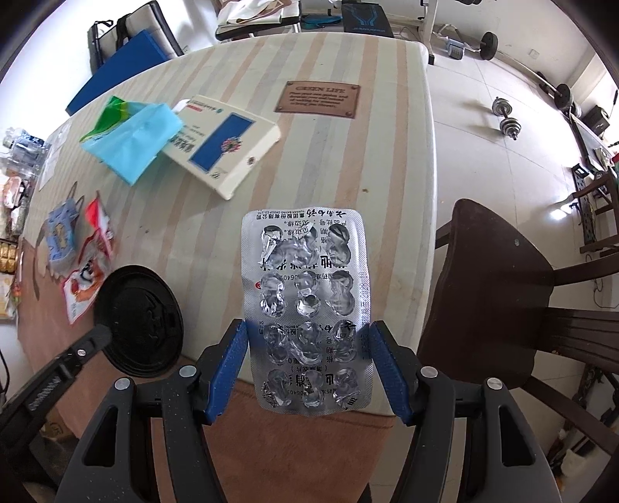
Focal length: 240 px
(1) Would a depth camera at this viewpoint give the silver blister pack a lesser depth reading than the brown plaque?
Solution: Yes.
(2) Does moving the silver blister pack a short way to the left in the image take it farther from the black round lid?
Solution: No.
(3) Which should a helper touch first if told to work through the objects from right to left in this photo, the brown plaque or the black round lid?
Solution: The brown plaque.
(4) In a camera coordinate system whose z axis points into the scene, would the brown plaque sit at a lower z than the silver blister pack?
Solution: No.
